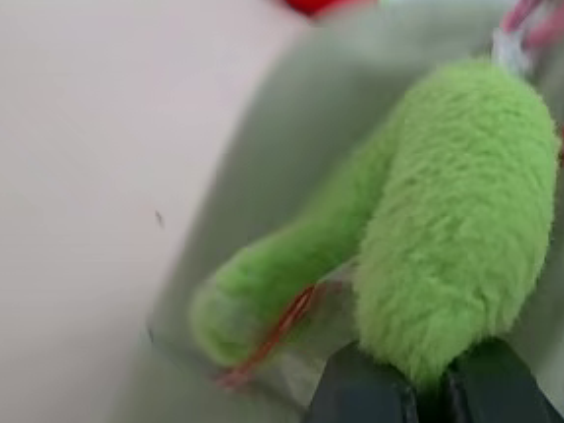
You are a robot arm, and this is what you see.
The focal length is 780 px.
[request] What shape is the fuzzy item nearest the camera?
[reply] It is a plump, elongated shape with rounded sides, like a thick sausage.
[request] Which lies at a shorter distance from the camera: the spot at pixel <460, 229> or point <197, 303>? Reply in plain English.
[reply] Between the spot at pixel <460, 229> and point <197, 303>, the one that comes first in depth is the spot at pixel <460, 229>.
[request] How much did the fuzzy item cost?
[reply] Can't tell from the photo.
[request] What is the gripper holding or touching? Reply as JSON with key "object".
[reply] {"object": "fuzzy lime-green plush item"}
